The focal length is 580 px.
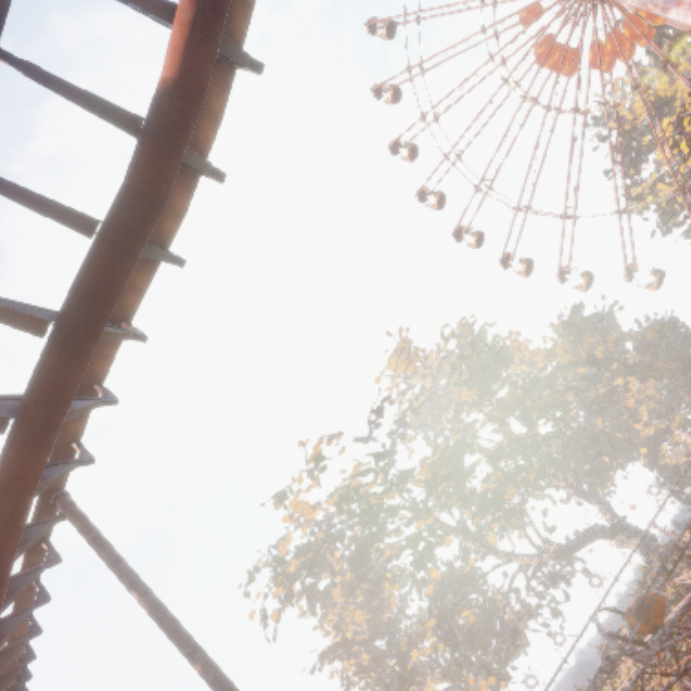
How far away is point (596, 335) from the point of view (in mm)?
67203

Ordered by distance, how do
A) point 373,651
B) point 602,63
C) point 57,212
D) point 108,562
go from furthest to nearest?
point 373,651
point 602,63
point 108,562
point 57,212

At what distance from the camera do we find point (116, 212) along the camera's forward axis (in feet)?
16.0

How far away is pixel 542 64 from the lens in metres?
46.2

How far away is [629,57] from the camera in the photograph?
4349cm

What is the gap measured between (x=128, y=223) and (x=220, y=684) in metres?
3.92

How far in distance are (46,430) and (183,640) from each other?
2.22 metres

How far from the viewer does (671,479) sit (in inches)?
2650

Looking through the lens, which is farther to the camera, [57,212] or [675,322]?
[675,322]

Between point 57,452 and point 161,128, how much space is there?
379cm

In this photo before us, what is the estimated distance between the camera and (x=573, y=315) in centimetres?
7050

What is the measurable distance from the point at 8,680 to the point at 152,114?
7.85m

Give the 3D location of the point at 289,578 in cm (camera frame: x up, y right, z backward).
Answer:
(-1413, -324, -3438)

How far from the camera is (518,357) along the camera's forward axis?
7805 cm

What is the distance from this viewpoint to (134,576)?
5.80 metres

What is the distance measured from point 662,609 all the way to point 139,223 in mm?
7463

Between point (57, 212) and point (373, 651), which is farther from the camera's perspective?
point (373, 651)

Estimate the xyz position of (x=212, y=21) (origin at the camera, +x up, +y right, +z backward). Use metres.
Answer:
(2.41, -0.97, -4.73)

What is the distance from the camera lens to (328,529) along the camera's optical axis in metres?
37.3

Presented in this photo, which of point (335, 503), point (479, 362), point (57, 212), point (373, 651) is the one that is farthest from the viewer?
point (373, 651)

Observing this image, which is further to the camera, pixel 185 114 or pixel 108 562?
pixel 108 562

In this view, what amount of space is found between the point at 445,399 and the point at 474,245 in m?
16.4

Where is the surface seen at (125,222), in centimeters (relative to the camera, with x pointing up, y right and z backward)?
(95, -172, -488)
